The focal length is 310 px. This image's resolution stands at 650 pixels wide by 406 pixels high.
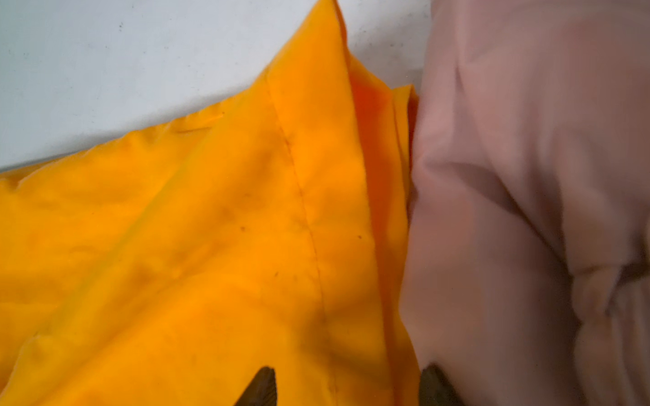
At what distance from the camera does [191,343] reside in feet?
0.392

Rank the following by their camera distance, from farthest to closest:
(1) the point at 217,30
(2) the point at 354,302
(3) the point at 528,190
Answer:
(1) the point at 217,30
(2) the point at 354,302
(3) the point at 528,190

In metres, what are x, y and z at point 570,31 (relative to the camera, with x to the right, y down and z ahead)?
(0.063, -0.041, 0.073)

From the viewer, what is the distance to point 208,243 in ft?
0.359

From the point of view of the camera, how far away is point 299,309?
0.110 m

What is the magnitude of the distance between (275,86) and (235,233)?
0.161ft

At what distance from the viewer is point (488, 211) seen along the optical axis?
93mm

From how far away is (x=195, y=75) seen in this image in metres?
0.172

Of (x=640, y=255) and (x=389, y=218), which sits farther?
(x=389, y=218)

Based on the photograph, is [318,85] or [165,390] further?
[165,390]

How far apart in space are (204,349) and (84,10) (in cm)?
22.8

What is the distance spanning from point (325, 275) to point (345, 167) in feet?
0.118

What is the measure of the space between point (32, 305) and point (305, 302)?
0.471 feet

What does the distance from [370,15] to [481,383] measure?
0.466 feet

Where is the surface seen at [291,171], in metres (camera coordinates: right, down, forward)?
(-0.010, -0.009, 0.099)

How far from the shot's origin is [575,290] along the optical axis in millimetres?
74

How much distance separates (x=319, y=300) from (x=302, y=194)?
0.035 metres

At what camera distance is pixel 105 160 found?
0.134 m

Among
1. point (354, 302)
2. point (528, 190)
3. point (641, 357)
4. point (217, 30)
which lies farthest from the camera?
point (217, 30)

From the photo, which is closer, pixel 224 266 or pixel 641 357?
pixel 641 357

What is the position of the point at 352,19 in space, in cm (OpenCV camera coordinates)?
(1.4, -8.0, 14.2)

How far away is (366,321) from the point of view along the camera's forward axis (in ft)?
0.340

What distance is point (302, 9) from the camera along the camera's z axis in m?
0.153
